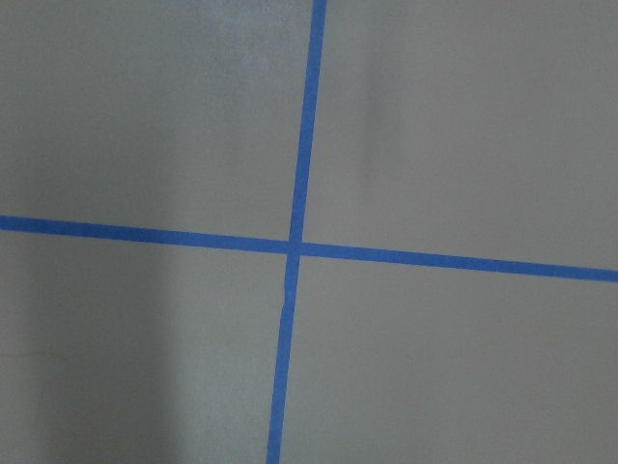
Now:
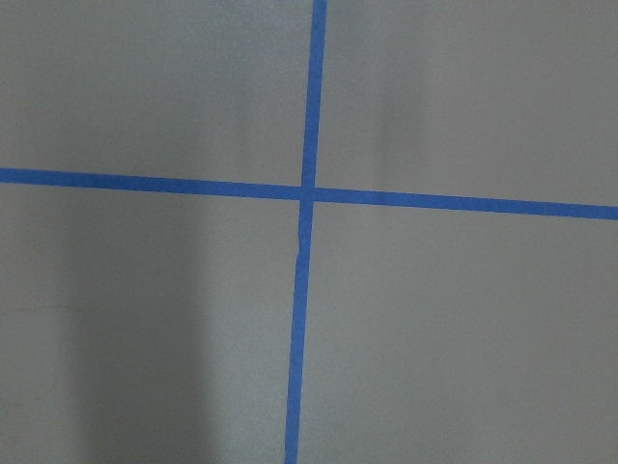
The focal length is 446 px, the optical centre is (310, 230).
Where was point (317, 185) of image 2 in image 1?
[304, 240]
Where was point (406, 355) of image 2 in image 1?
[382, 403]
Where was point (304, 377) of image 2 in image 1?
[284, 424]
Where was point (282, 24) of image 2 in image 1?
[276, 86]
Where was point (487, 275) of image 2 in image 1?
[460, 329]
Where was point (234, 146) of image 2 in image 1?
[225, 200]
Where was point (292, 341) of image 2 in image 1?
[273, 390]
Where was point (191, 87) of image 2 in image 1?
[186, 142]
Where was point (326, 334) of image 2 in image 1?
[307, 383]
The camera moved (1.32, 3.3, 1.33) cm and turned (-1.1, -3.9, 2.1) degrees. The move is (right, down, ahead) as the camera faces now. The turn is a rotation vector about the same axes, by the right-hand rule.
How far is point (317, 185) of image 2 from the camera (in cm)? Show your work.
Match in image 1: (304, 240)
Lens distortion: small
Without the rotation = (304, 240) rotated by (1.1, 3.9, -2.1) degrees = (335, 231)
Disparity in y = 231 − 185 = 46 px
Pixels from centre = 231 − 230 = 1 px
Depth = (focal length × move down − pixels from centre × move ahead) / disparity = (446 × 3.3 − 1 × 1.33) / 46 = (1471.8 − 1.33) / 46 = 1470.47 / 46 = 32.0 cm
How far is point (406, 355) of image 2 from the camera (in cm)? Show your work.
Match in image 1: (382, 403)
Lens distortion: small
Without the rotation = (382, 403) rotated by (1.1, 3.9, -2.1) degrees = (419, 392)
Disparity in y = 392 − 355 = 37 px
Pixels from centre = 392 − 230 = 162 px
Depth = (focal length × move down − pixels from centre × move ahead) / disparity = (446 × 3.3 − 162 × 1.33) / 37 = (1471.8 − 215.46) / 37 = 1256.34 / 37 = 34.0 cm
